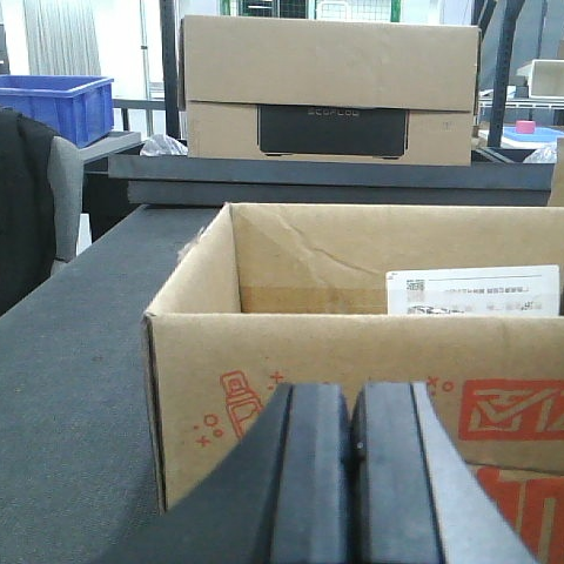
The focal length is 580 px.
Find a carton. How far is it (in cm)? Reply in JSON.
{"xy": [279, 88], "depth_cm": 95.8}
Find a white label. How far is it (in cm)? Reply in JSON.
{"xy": [503, 290], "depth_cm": 34.5}
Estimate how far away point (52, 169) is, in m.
1.11
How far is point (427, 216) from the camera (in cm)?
36.4
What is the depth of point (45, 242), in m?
1.13
